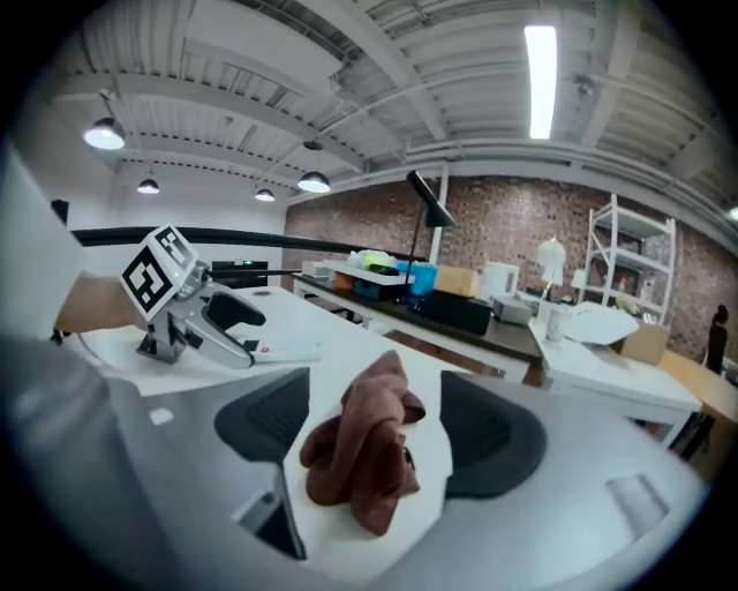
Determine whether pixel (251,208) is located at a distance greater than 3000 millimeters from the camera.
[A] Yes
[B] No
A
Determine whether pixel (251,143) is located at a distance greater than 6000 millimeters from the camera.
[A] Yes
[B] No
B
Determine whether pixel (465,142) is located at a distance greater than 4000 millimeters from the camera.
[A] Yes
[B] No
B
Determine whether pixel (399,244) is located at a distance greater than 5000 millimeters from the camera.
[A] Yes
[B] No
B
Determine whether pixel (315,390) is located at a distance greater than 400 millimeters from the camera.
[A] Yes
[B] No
B
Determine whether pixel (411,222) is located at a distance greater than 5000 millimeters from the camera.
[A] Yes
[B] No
B
